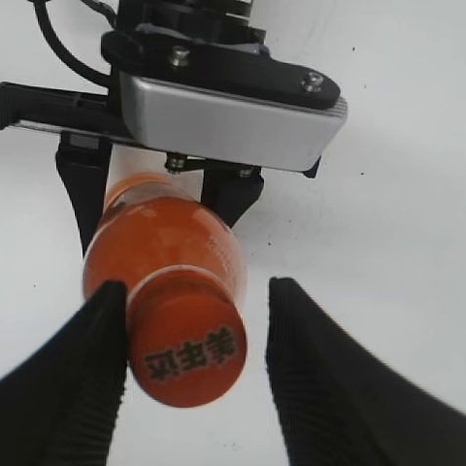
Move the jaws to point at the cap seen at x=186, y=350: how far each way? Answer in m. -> 0.004 meters left and 0.002 meters down, then it's aligned.
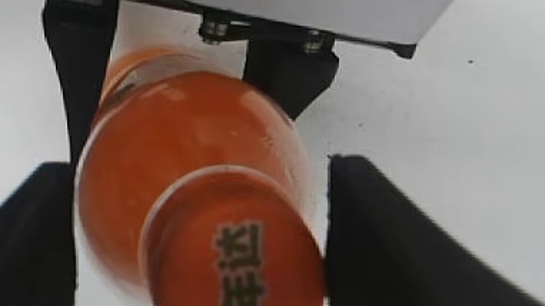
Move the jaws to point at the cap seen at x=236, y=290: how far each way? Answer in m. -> 0.005 meters right and 0.010 meters down, then it's aligned.
